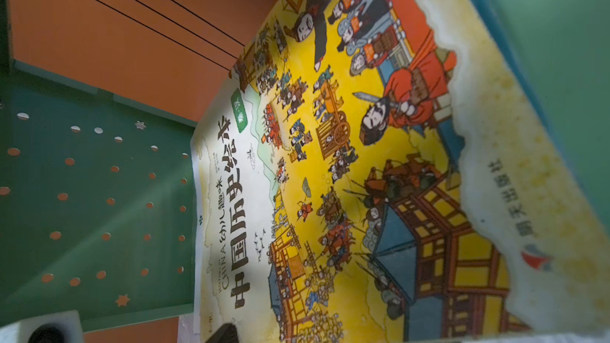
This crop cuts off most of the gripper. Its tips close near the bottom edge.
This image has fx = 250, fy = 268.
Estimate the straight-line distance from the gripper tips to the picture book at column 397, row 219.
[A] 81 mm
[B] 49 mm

[B] 49 mm

